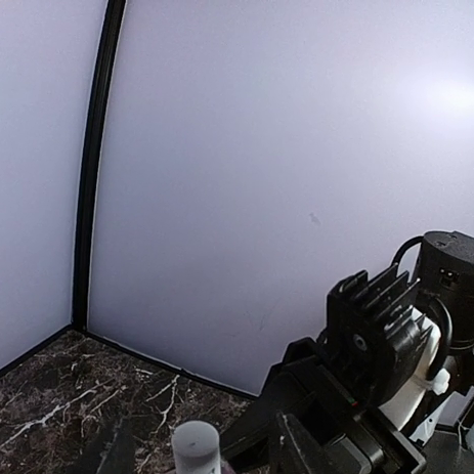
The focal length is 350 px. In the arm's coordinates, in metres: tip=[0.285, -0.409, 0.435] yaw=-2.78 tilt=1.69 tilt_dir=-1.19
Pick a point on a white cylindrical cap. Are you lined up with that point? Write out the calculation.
White cylindrical cap: pixel (195, 440)
Spot straight below the gripper: (196, 457)
Gap right in the image ≈ -0.001 m
Gap up in the image ≈ 0.006 m
Image right, in the arm's axes = (cos(yaw), sin(yaw)) = (cos(-2.78), sin(-2.78)) = (-0.935, -0.354)
Image up, in the arm's axes = (-sin(yaw), cos(yaw)) = (0.354, -0.935)
Move = gap right × image right + gap up × image up = -0.001 × (-0.935, -0.354) + 0.006 × (0.354, -0.935) = (0.003, -0.005) m
Target = tip + move = (0.285, -0.409) + (0.003, -0.005) = (0.288, -0.414) m
Distance to move = √(0.003² + (-0.005)²) = 0.006 m
Lined up (within 0.02 m)? 0.006 < 0.02, so yes
